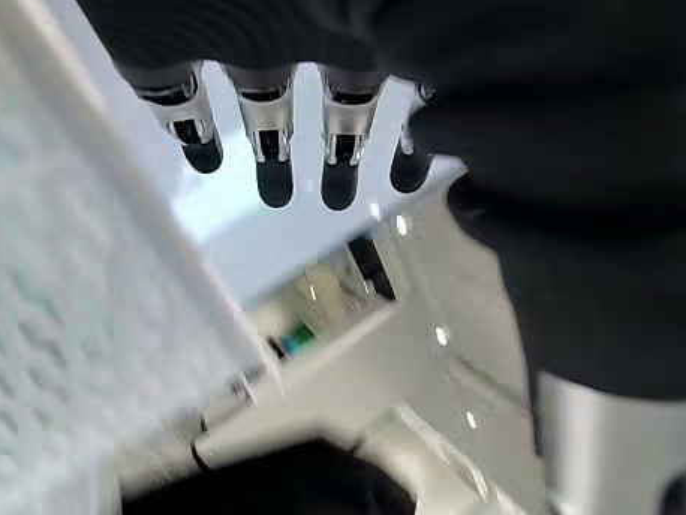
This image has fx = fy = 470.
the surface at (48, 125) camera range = 138 mm
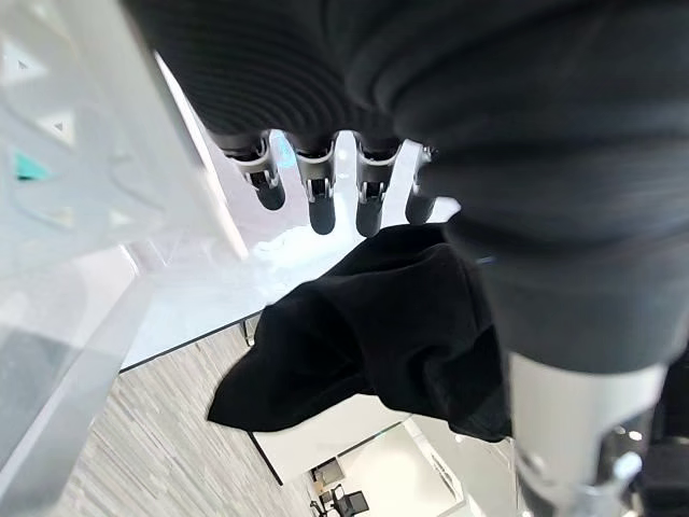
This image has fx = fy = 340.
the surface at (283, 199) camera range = 173 mm
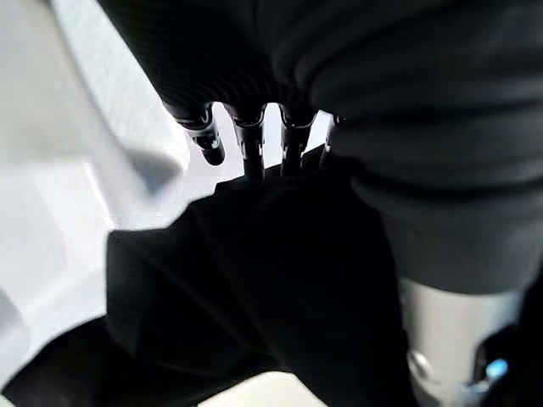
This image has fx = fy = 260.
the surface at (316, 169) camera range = 147 mm
